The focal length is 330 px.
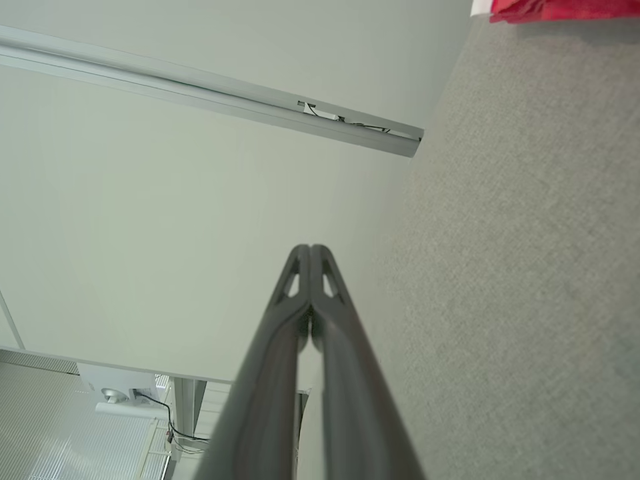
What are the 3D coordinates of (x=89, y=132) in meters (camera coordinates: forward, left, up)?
(0.659, 0.476, 0.223)

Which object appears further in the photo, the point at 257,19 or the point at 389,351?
the point at 257,19

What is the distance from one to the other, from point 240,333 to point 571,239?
1.025 m

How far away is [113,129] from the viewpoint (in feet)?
2.151

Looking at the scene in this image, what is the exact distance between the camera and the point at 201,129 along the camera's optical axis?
65.8 centimetres

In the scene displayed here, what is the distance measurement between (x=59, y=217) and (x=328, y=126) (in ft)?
2.269

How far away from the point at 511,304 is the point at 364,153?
54.9cm

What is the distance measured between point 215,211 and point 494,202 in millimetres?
671

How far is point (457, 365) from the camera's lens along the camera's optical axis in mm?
220

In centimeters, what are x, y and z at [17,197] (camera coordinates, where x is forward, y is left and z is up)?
(75.0, 72.4, 10.3)

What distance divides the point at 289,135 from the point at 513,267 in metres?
0.557

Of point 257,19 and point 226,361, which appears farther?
point 226,361

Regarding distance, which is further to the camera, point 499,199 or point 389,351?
point 389,351

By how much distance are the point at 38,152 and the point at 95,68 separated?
0.254 meters

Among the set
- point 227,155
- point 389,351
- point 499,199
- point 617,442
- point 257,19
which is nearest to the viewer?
point 617,442

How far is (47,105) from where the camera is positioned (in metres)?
0.624

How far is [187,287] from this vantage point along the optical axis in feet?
3.050

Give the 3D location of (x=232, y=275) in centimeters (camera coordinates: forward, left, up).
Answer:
(90.4, 24.1, -9.8)

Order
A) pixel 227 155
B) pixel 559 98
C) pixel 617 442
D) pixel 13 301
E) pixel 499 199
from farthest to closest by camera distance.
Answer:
pixel 13 301, pixel 227 155, pixel 499 199, pixel 559 98, pixel 617 442

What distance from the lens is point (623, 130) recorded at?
0.463 feet

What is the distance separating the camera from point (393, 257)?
1.210 feet

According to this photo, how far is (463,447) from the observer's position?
0.656ft

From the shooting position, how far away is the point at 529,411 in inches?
6.36
